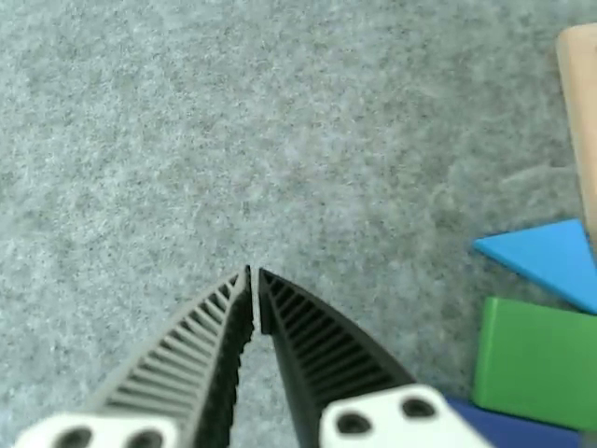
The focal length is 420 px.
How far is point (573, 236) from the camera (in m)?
0.138
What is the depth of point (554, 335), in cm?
13.0
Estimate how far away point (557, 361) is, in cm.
12.8
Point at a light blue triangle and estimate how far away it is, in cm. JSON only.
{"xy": [549, 260], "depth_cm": 13.8}
